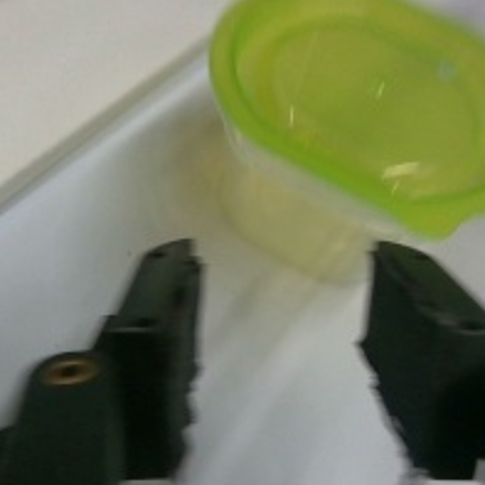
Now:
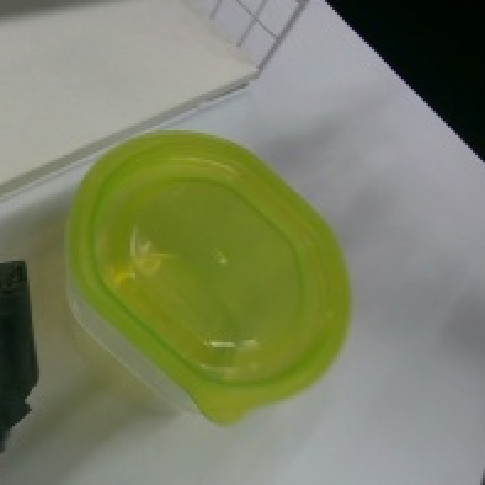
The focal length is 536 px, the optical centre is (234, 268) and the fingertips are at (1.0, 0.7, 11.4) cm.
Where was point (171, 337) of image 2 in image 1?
[351, 167]
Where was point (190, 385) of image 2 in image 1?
[392, 205]
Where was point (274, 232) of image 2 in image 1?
[424, 57]
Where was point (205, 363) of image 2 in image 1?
[396, 186]
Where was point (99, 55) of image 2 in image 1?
out of view
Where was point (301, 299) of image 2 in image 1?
[477, 114]
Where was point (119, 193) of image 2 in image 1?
[250, 50]
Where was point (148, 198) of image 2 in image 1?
[281, 50]
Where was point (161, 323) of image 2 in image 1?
[335, 158]
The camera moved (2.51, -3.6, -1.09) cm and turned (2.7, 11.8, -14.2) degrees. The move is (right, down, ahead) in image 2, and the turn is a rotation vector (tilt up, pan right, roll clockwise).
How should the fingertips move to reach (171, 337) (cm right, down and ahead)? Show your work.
Match in image 1: (351, 167)
Lens distortion: small
With the camera's turn undone = (351, 167) rotated by (-2.7, -11.8, 14.2) degrees = (257, 212)
Shift in y = 212 - 337 = -125 px
Pixels from centre = 212 - 268 = -56 px
Depth = (focal length × move down - pixels from centre × move ahead) / shift = (536 × (-3.6) - (-56) × (-1.09)) / (-125) = (-1929.6 - 61.04) / (-125) = -1990.64 / (-125) = 15.9 cm
Right of the camera = (x - centre x) × depth / focal length = (171 - 234) × 15.9 / 536 = -1.9 cm
Down from the camera = (y - centre y) × depth / focal length = (337 - 268) × 15.9 / 536 = 2.0 cm
From the fingertips = (right, down, depth) - fingertips = (-1.9, 2.0, 15.9) - (1.0, 0.7, 11.4) = (-2.9, 1.3, 4.5) cm
Between the fingers? no
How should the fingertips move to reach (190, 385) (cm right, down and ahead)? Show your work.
Match in image 1: (392, 205)
Lens distortion: small
With the camera's turn undone = (392, 205) rotated by (-2.7, -11.8, 14.2) degrees = (285, 258)
Shift in y = 258 - 385 = -127 px
Pixels from centre = 258 - 268 = -10 px
Depth = (focal length × move down - pixels from centre × move ahead) / shift = (536 × (-3.6) - (-10) × (-1.09)) / (-127) = (-1929.6 - 10.9) / (-127) = -1940.5 / (-127) = 15.3 cm
Right of the camera = (x - centre x) × depth / focal length = (190 - 234) × 15.3 / 536 = -1.3 cm
Down from the camera = (y - centre y) × depth / focal length = (385 - 268) × 15.3 / 536 = 3.3 cm
From the fingertips = (right, down, depth) - fingertips = (-1.3, 3.3, 15.3) - (1.0, 0.7, 11.4) = (-2.3, 2.6, 3.9) cm
Between the fingers? no
